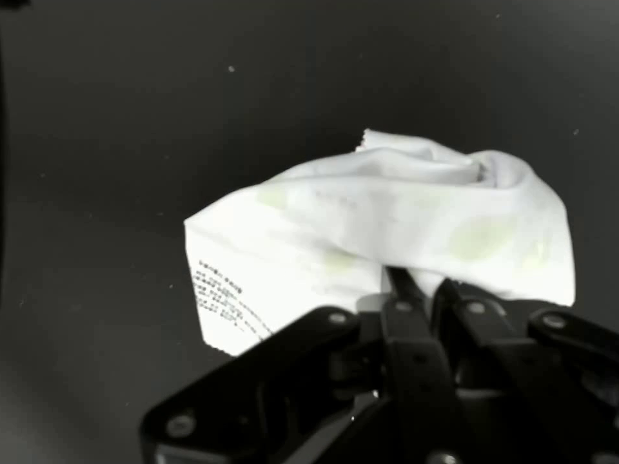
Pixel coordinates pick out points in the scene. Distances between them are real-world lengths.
Question: So how far is the point at 587,233 from the point at 168,252?
Answer: Roughly 202 mm.

Question: i need the depth for the point at 69,198
Answer: Roughly 245 mm.

Question: At what distance from the camera does the point at 587,233 appear?
Answer: Roughly 208 mm.

Question: distance from camera to the point at 168,252?
Answer: Roughly 247 mm.

Question: How far do you reckon the point at 458,270 is from the point at 4,270?
Answer: Roughly 246 mm.

